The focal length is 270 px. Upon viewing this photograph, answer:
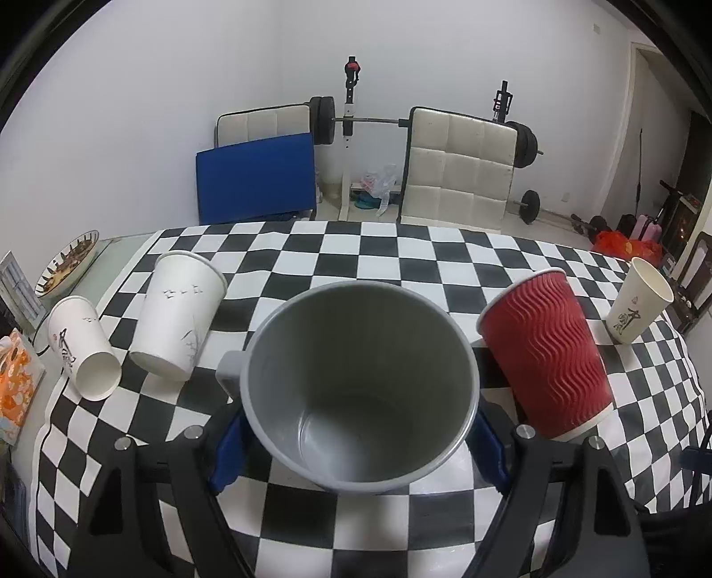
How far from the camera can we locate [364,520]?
12.2 centimetres

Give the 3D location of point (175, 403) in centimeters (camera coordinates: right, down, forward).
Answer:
(-14.0, 7.8, 16.4)

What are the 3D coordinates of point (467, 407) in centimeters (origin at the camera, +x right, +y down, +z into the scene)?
(3.7, 3.5, 8.1)

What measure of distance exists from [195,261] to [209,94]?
992 mm

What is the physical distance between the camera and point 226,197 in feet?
2.75

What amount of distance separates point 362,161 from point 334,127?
0.41 m

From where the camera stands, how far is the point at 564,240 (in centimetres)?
180.2

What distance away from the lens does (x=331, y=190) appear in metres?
2.00

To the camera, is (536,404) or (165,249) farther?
(165,249)

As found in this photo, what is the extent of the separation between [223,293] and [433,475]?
21.4 centimetres

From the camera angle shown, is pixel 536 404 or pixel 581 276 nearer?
pixel 536 404

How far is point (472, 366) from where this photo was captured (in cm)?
8.8

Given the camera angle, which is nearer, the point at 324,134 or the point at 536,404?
the point at 536,404

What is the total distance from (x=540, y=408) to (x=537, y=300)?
0.07 m

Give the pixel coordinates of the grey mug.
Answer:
[361,387]

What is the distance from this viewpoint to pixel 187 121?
625mm

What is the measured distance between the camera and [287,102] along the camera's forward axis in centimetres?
145.2

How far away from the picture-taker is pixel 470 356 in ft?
0.29
